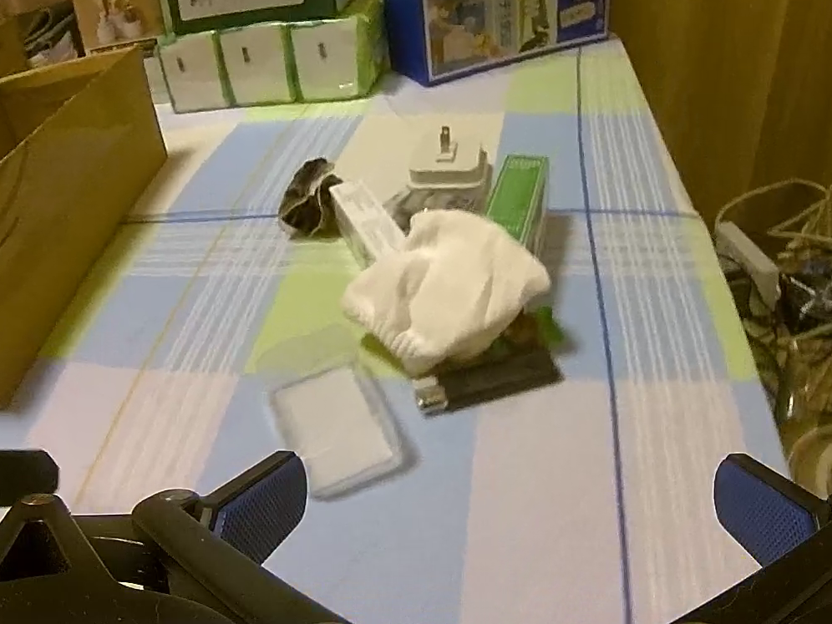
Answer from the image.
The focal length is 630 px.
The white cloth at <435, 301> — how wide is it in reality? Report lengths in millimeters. about 92 mm
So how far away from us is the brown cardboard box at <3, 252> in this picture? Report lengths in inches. about 12.9 in
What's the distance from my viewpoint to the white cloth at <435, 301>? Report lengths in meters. about 0.343 m
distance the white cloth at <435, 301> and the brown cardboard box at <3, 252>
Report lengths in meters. about 0.311 m
